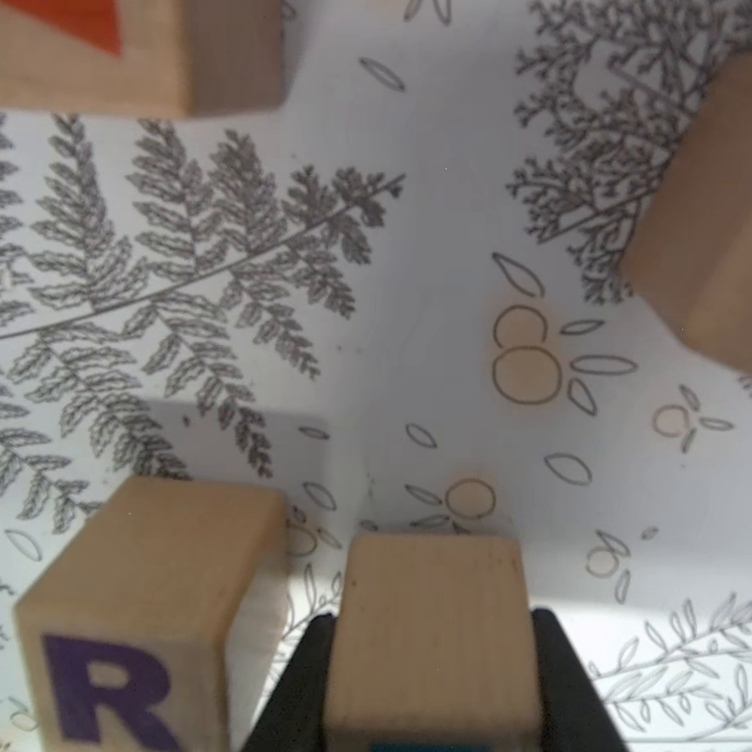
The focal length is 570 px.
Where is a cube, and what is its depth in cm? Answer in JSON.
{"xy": [430, 677], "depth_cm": 7.7}
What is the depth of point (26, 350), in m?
0.097
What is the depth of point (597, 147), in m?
0.080
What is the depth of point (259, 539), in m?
0.092
